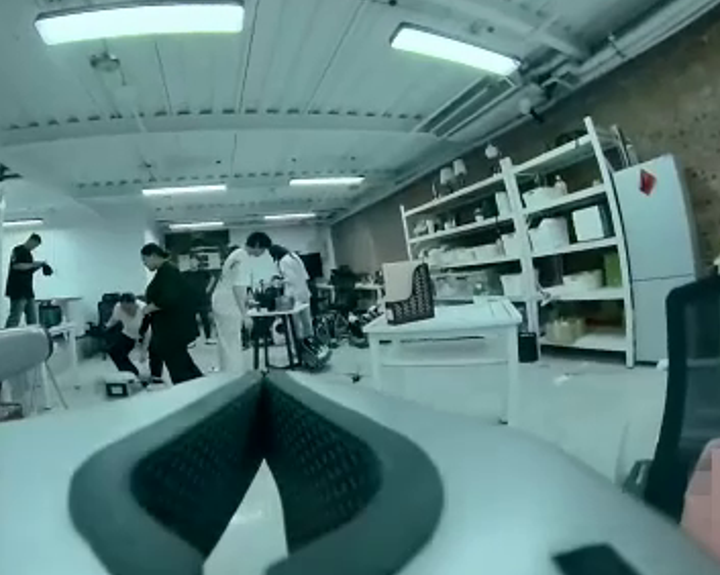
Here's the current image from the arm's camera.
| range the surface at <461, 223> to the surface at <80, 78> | 431 cm |
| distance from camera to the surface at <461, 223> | 388 cm |
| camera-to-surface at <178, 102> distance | 215 cm |
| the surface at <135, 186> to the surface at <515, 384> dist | 503 cm |
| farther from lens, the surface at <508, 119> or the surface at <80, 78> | The surface at <508, 119> |
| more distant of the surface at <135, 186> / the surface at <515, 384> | The surface at <135, 186> |
